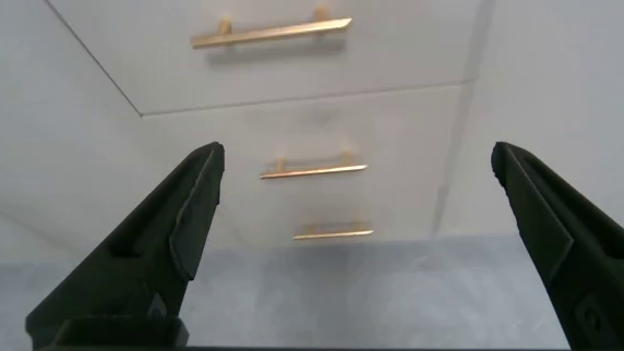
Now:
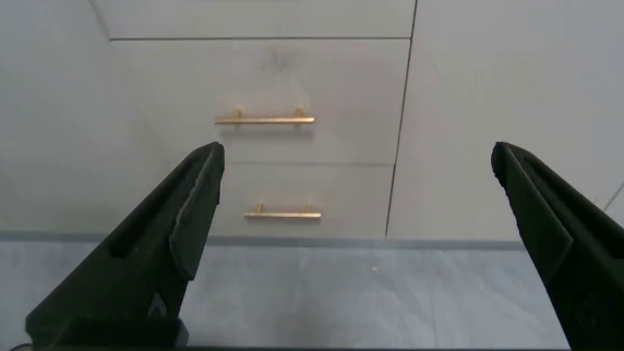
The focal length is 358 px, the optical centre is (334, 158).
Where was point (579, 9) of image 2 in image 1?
out of view
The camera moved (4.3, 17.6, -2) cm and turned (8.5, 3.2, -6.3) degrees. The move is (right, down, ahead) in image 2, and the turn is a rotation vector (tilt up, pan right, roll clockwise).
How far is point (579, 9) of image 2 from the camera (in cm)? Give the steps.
In image 1: out of view, so can't triangulate
Estimated depth ≈ 46.1 cm
